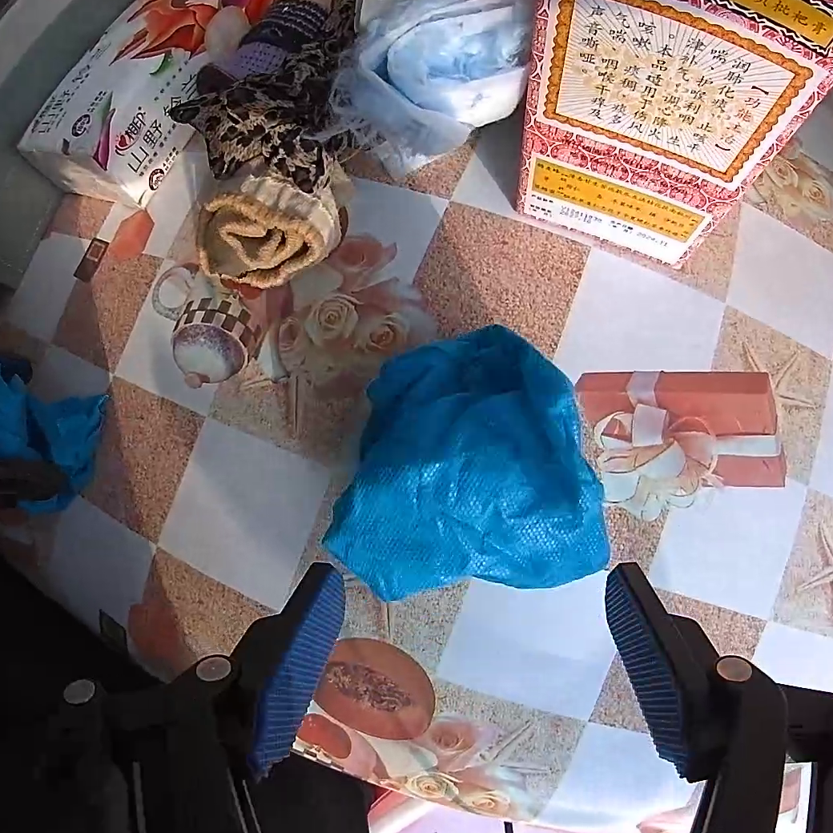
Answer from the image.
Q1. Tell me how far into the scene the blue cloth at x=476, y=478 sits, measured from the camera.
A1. Around 14.3 centimeters.

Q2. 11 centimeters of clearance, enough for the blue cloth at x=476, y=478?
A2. Yes.

